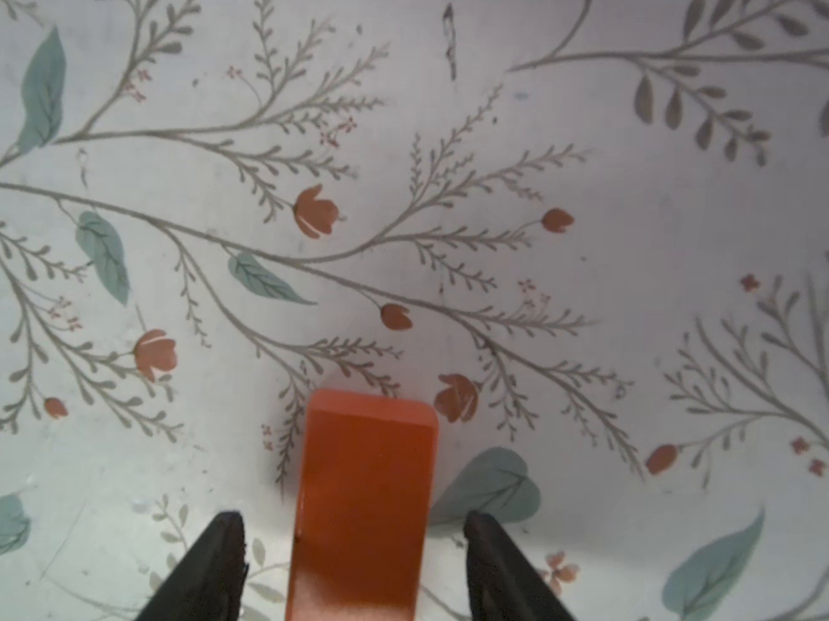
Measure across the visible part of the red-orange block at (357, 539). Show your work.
Physical span: about 2.8 cm
Edge pixels: (295, 532), (422, 547)
Apparent span = sqrt((422 - 295)^2 + (547 - 532)^2) = 128 px
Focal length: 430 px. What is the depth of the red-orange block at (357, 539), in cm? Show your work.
Depth = focal length * physical span / apparent span = 430 * 2.8 / 128 = 9.4 cm
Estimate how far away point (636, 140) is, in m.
0.101
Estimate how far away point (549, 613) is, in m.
0.065
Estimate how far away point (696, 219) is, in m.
0.102
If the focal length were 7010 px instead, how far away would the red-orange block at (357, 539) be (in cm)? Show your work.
Depth = focal length * physical span / apparent span = 7010 * 2.8 / 128 = 153.3 cm
